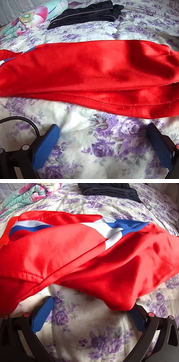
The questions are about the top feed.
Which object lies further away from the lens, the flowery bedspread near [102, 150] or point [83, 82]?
Point [83, 82] is the more distant one.
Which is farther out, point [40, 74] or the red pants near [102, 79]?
Point [40, 74], by depth.
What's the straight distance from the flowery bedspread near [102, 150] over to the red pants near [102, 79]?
That's roughly 72 mm.
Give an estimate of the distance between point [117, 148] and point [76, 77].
Best guess: 86 mm.
